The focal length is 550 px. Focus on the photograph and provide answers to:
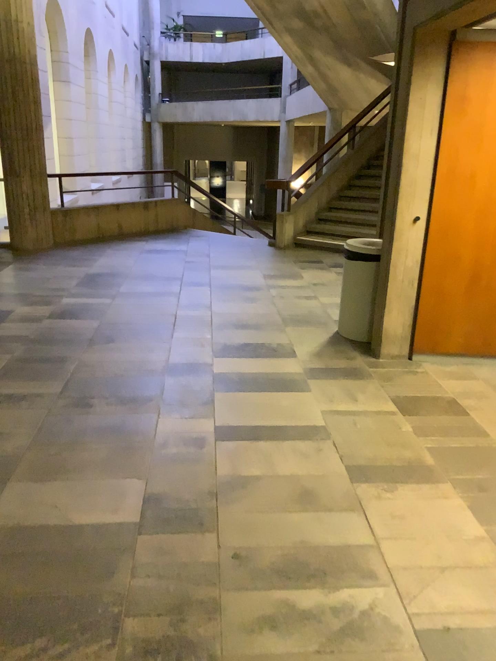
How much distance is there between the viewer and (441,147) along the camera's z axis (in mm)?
3428

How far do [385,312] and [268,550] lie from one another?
2241 millimetres

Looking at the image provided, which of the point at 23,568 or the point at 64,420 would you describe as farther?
the point at 64,420

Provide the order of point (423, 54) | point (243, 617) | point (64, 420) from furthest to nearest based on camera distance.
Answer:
point (423, 54), point (64, 420), point (243, 617)

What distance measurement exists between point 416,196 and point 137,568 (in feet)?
9.02

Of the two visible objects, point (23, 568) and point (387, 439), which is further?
point (387, 439)

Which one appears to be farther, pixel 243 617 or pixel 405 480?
pixel 405 480

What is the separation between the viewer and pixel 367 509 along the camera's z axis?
2.29m

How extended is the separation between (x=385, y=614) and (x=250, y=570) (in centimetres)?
46

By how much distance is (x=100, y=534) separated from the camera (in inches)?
81.7

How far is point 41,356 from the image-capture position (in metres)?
3.75

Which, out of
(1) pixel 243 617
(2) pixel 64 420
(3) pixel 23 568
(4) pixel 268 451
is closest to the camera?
(1) pixel 243 617

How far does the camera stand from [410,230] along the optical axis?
362 cm

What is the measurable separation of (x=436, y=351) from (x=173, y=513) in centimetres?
240

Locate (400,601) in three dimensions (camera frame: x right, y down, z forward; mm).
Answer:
(508, 921, 1822)

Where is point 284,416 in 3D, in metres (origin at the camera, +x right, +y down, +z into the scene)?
(0.21, 0.51, 3.04)

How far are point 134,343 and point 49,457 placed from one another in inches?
59.4

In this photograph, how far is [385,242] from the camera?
388 cm

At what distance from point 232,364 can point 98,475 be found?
4.69 feet

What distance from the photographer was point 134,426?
9.44 ft

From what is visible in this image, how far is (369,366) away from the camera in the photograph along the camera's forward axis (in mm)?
3764

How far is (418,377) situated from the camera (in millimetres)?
3625

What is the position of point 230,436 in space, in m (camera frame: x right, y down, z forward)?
(-0.09, 0.58, 2.80)
